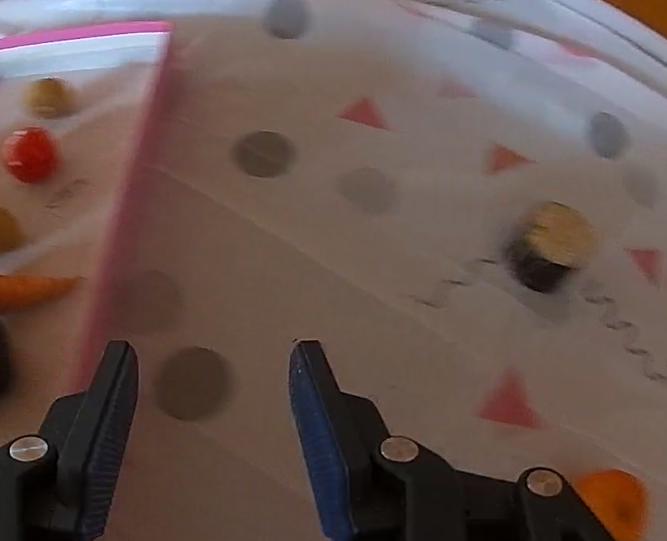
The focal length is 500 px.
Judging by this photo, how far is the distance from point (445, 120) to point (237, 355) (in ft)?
0.584

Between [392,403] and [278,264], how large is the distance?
0.077 meters

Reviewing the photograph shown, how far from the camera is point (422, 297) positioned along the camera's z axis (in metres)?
0.221

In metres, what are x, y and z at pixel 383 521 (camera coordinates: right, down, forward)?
(0.010, 0.040, 0.073)

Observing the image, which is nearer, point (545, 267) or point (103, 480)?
point (103, 480)

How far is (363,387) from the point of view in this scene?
0.648 feet

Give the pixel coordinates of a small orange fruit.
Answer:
(615, 503)

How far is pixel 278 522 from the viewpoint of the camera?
16.6 cm

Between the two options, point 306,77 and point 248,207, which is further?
point 306,77

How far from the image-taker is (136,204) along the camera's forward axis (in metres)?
0.219

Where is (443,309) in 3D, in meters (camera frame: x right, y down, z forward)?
(0.049, 0.018, 0.220)

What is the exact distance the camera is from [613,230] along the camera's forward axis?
254 mm

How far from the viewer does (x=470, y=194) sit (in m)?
0.254

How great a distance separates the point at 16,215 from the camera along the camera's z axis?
215mm

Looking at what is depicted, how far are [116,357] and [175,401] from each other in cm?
8.9

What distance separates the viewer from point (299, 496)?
173 millimetres

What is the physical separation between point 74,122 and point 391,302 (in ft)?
0.656

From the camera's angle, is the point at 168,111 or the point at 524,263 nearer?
the point at 524,263
